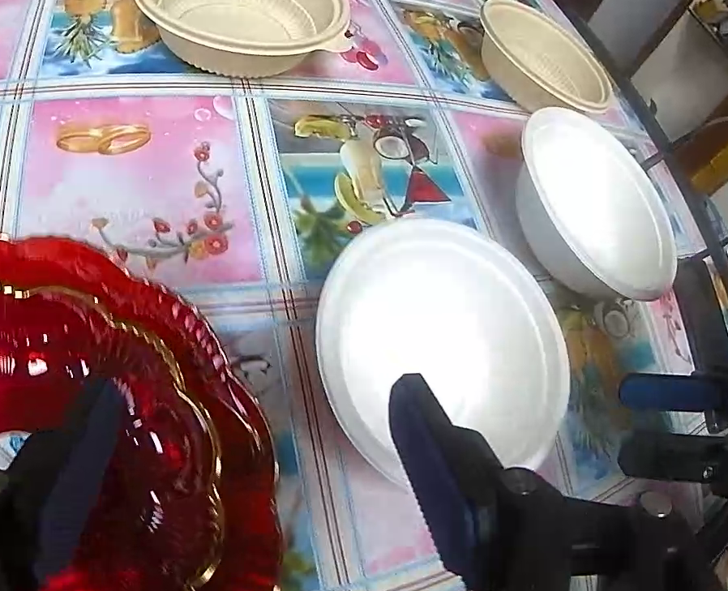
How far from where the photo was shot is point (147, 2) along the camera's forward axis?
0.771 feet

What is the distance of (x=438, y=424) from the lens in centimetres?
10.2

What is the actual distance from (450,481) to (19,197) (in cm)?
24.4

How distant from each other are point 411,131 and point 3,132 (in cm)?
26.5

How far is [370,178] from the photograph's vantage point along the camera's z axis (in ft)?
0.994

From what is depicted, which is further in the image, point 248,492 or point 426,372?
point 426,372

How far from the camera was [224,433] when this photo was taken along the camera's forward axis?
0.172 metres

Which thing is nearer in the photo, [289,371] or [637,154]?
[289,371]

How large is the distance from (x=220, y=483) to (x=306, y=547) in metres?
0.063

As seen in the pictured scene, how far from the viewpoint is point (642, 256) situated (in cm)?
33.8

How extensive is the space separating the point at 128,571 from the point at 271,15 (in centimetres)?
37.4

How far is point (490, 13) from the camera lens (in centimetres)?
39.4

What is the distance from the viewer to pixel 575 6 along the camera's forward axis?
146.8 centimetres

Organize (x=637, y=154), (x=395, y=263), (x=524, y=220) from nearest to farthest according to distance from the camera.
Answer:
(x=395, y=263), (x=524, y=220), (x=637, y=154)

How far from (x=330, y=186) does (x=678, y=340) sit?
1.074 feet

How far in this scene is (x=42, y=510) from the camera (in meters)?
0.065

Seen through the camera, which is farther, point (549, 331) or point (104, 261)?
point (549, 331)

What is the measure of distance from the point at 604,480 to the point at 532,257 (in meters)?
0.157

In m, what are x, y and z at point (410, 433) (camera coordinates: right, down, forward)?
(0.011, 0.030, 0.108)

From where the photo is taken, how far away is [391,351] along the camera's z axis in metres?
0.254

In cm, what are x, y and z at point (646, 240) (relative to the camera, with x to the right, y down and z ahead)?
(22.3, -3.6, 34.2)

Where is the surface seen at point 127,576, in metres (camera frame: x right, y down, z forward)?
(-0.083, 0.111, 0.153)

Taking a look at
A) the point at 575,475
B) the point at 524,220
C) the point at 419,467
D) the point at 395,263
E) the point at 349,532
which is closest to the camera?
the point at 419,467
